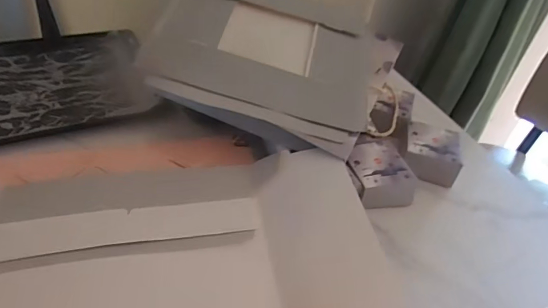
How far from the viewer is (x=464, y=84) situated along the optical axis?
1492 mm

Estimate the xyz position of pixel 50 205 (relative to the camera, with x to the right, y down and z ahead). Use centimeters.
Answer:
(-27.7, 6.3, 50.6)

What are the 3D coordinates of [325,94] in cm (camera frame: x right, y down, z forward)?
(8.1, -9.4, 64.3)

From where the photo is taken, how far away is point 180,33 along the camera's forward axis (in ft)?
2.03

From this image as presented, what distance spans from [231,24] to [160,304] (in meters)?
0.44

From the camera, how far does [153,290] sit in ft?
1.46

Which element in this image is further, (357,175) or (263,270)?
(357,175)

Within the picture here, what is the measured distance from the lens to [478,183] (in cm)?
63.1

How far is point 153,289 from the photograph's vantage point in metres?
0.44

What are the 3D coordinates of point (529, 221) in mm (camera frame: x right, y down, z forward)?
(373, 99, 596)

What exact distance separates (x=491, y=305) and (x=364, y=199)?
20.0 cm

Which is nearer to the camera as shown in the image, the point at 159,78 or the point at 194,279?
the point at 194,279

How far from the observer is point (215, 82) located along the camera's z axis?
0.61 m

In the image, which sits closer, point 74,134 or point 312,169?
point 312,169

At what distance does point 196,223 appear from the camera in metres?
0.50

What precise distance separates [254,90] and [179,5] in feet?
0.61

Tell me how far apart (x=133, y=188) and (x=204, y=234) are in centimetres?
12.3

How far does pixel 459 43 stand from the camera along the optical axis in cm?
146.3

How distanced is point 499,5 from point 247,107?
1.17 metres

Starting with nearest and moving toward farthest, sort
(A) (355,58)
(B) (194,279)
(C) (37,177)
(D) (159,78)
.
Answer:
(B) (194,279) < (C) (37,177) < (D) (159,78) < (A) (355,58)

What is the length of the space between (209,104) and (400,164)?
0.29 m

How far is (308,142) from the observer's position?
57.5cm

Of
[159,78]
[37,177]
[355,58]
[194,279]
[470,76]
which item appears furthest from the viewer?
[470,76]
